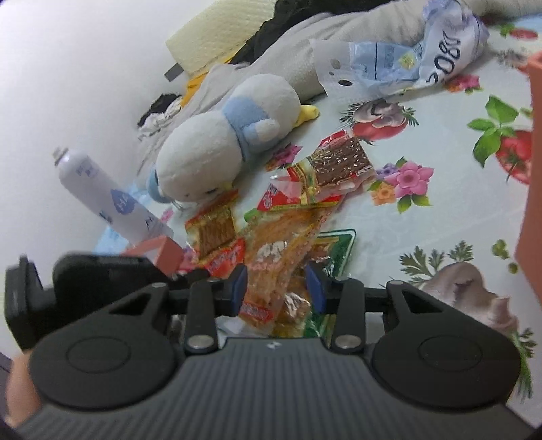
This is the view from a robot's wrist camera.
How far from the orange snack packet seen at (281, 257) is the surface at (370, 106)?
(A) 0.234 m (B) 0.497 m (C) 2.251 m (D) 1.058 m
A
is the surface at (382, 286) nearer to camera compared to the orange snack packet seen at (281, 257)
(A) No (B) Yes
B
Would you say the surface at (446, 222) or the surface at (423, 30) is farther from the camera?
(A) the surface at (446, 222) (B) the surface at (423, 30)
B
From where this photo was taken, how far away is the surface at (370, 106)?
(A) 0.156 m (B) 0.550 m (C) 0.293 m
C
